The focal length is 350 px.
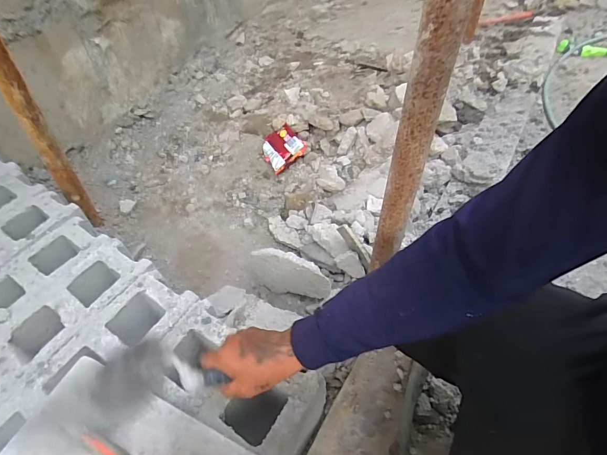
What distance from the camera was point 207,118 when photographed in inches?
48.98

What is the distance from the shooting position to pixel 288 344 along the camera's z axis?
1.366ft

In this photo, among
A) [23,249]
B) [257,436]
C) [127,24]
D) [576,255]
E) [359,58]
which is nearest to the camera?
[576,255]

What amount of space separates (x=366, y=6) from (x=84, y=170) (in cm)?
169.1

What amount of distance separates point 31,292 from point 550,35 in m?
1.888

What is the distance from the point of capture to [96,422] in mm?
442

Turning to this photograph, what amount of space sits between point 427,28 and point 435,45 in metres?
0.019

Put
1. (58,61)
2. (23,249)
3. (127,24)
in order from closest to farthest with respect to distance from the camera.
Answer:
(23,249) → (58,61) → (127,24)

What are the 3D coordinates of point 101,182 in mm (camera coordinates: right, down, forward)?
(-598, -133, 1003)

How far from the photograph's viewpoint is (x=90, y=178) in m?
1.035

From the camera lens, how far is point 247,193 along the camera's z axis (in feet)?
3.402

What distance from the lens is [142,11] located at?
43.83 inches

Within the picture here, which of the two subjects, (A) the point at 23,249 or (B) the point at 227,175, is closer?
(A) the point at 23,249

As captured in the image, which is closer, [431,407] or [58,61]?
[431,407]

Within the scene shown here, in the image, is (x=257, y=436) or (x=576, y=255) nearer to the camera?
(x=576, y=255)

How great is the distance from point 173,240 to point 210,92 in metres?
0.700

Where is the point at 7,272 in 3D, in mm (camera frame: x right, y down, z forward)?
(-549, 83, 618)

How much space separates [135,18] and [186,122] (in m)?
0.350

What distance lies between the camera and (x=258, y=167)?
109.2 centimetres

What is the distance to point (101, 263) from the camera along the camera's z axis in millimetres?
637

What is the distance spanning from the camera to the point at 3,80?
609 mm

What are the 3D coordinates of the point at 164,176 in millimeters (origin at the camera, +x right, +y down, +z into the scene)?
(-438, -159, 1075)

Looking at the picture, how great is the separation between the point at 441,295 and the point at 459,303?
20mm
